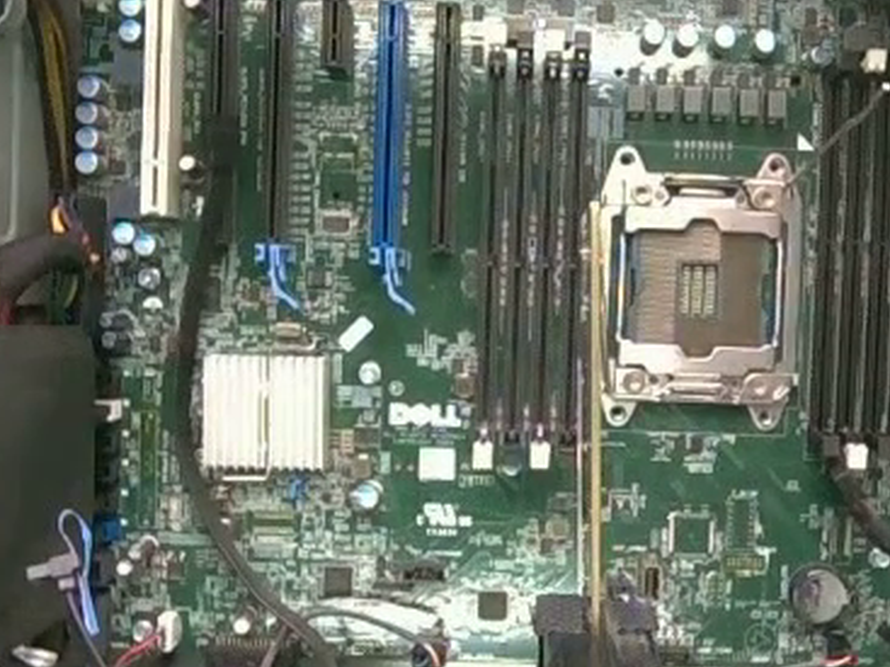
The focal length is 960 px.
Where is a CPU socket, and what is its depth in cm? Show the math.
Position in the image: (702, 263)
Edge pixels: (699, 400), (702, 174)
Apparent size = √((702 − 699)² + (400 − 174)²) = 226 px
True size ≈ 8.3 cm
Distance = focal length × true size ÷ apparent size = 960 × 8.3 ÷ 226 = 35.3 cm
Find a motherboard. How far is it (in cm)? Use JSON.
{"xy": [653, 238], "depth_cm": 35.4}
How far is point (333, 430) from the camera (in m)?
0.36
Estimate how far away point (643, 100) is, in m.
0.35
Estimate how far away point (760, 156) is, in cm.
35.7
